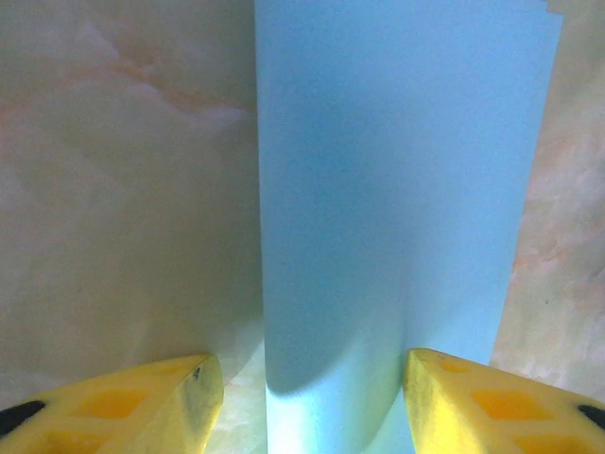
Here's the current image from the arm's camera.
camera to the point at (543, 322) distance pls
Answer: 14.6 centimeters
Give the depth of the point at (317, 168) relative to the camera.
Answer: 7.8 centimeters
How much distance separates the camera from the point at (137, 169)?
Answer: 7.1 centimeters
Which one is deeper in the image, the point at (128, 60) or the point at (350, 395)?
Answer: the point at (350, 395)
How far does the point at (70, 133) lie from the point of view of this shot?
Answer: 6.5 centimeters
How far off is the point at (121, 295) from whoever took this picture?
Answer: 7.7 centimeters
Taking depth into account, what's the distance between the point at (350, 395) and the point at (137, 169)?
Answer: 7.7 centimeters
